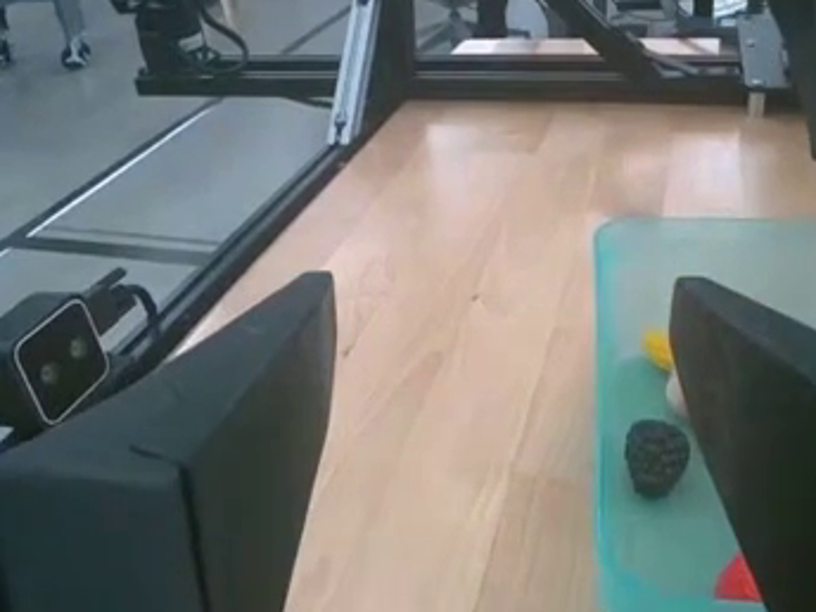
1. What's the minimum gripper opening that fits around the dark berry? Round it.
2 centimetres
